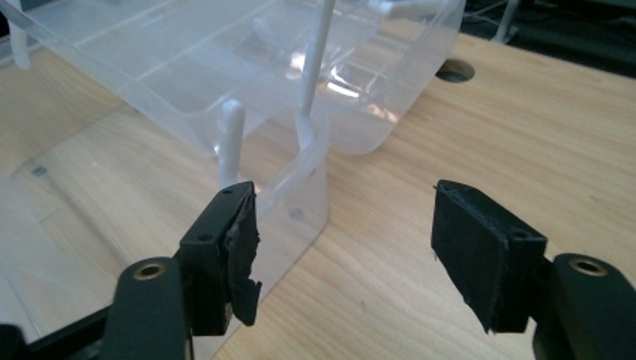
- How far into the scene is the surface at (x=515, y=228), counting from the camera (millimeters)? Roughly is fine. Spell it out.
- seventy millimetres
- Please give distance of the surface at (x=281, y=161) from the surface at (x=515, y=228). Use millimeters. Roughly is fine. Spell it out.
- two hundred sixty-two millimetres
- Is the surface at (x=428, y=309) in front of the surface at (x=281, y=161), as seen from the camera?
- yes
- Could you check which is nearer to the camera, the surface at (x=48, y=206) or the surface at (x=231, y=306)?
- the surface at (x=231, y=306)
- So how far away from us is the surface at (x=509, y=317) in this picture (millimeters)? Roughly is fine. Spell it out.
- seventy-one millimetres
- Find out if the surface at (x=341, y=258) is farther than 600 millimetres from the camera
- no
